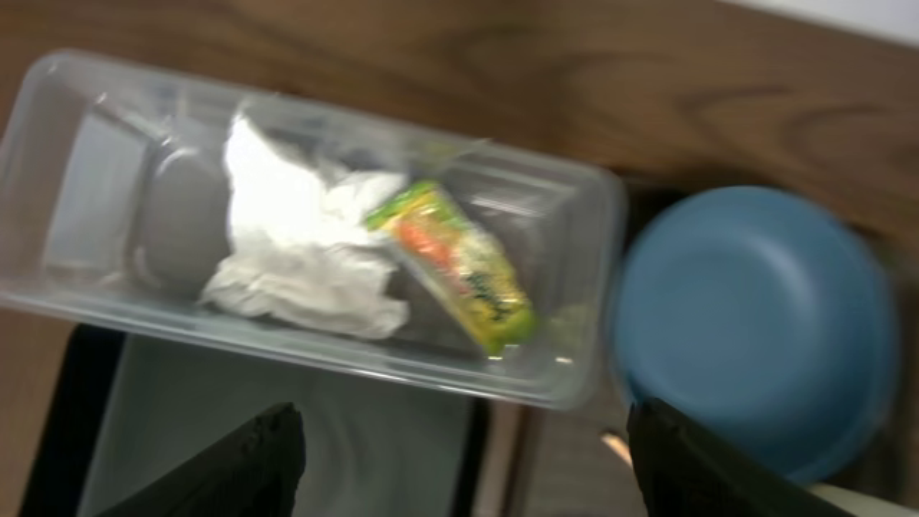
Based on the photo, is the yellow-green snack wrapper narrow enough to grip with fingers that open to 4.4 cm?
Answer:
no
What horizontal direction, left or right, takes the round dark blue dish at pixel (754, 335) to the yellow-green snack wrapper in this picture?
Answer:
left
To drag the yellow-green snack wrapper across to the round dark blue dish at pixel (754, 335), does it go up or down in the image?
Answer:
down
